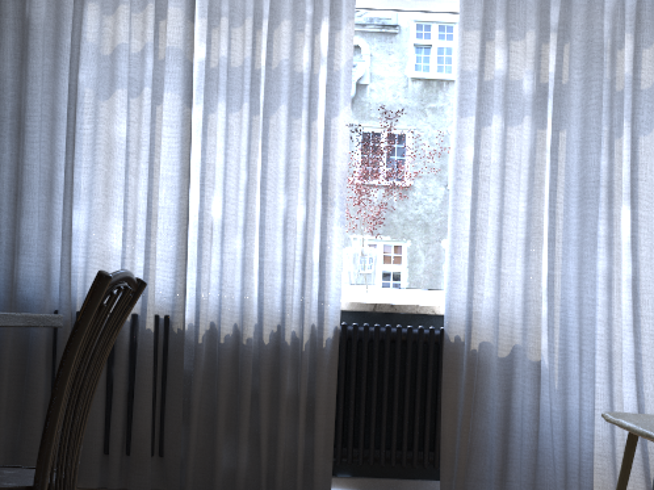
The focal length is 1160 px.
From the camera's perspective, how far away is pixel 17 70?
5003 millimetres

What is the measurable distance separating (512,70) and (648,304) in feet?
3.64

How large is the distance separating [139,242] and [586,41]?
6.69ft

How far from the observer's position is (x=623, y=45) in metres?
4.81

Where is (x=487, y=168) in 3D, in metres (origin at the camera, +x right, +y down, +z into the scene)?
(0.66, -0.31, 4.82)

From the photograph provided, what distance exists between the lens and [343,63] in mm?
4921

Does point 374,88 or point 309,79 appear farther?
point 374,88

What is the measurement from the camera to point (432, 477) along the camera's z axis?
4957 mm

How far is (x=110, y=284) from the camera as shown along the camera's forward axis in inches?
87.6

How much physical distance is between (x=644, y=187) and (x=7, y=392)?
2.78 m

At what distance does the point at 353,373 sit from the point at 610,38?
175 centimetres

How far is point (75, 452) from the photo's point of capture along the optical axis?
2.39 meters

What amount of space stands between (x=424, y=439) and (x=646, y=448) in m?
0.92

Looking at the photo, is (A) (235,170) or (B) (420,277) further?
(B) (420,277)

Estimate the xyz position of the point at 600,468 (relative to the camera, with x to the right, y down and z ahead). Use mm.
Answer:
(1133, 920, 4701)

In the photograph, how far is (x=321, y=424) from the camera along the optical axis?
15.7ft

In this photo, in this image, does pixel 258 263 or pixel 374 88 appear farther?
pixel 374 88

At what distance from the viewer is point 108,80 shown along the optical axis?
4.98m

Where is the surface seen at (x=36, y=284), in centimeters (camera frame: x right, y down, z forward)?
(-120, 17, 493)

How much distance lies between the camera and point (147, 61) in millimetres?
5037

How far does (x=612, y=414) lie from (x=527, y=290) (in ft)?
6.72
